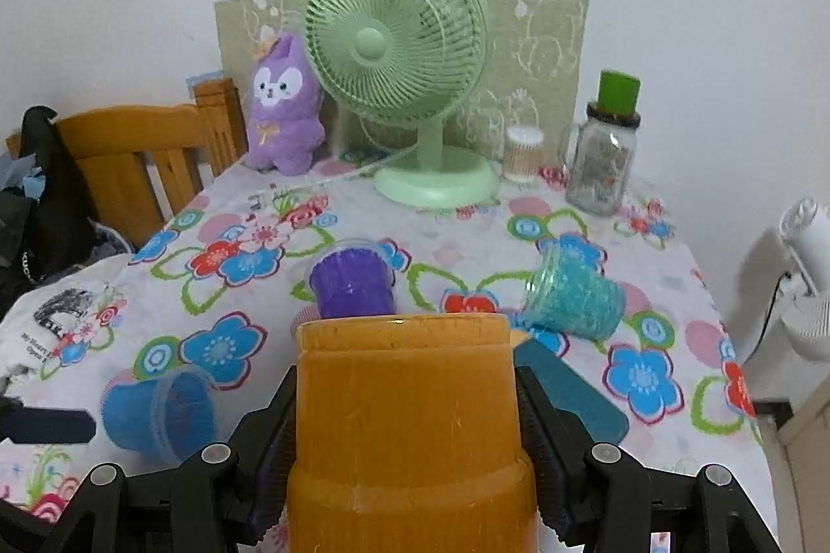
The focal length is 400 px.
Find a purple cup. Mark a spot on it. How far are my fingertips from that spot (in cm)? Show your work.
Where the fingertips would meet: pixel (413, 383), depth ≈ 12.9 cm
Purple cup: pixel (349, 278), depth ≈ 30.8 cm
Forward = object depth - fingertip depth = 30.8 - 12.9 = 17.9 cm
Right of the fingertips ≈ -4.8 cm
Down from the fingertips ≈ -3.2 cm
Straight-line distance = √(forward² + right² + down²) = √(17.9² + (-4.8)² + (-3.2)²) = 18.8 cm
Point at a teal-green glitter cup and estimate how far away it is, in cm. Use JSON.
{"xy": [567, 295], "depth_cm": 30.3}
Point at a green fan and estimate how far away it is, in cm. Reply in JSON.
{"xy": [393, 16], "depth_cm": 32.2}
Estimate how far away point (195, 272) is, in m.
0.414
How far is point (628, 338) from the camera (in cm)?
33.1
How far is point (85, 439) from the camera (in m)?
0.146
